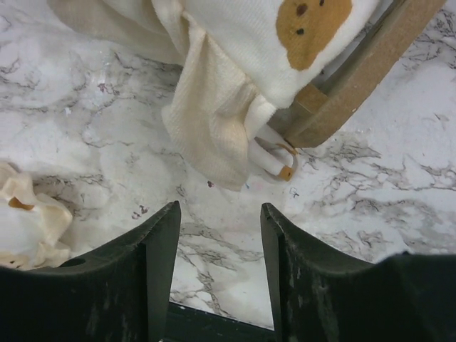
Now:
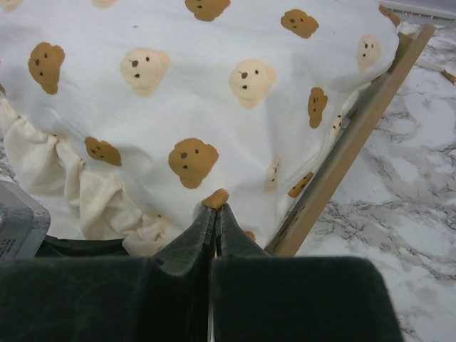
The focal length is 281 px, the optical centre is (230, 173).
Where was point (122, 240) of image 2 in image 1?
moved
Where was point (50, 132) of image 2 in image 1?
out of view
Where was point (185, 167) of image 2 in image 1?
moved
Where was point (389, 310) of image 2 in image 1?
on the gripper
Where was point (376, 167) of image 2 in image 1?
out of view
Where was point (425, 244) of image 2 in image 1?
out of view
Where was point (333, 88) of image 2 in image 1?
out of view
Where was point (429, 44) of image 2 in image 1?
out of view
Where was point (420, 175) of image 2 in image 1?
out of view
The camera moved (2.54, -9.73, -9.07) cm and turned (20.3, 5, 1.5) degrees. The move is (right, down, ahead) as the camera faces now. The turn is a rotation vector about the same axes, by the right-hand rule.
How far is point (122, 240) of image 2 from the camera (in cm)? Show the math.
Same point in image 1: it moved, so can't triangulate
Estimated depth: about 25.0 cm
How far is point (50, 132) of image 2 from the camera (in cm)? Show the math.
Same point in image 1: out of view, so can't triangulate
Estimated depth: about 26.4 cm
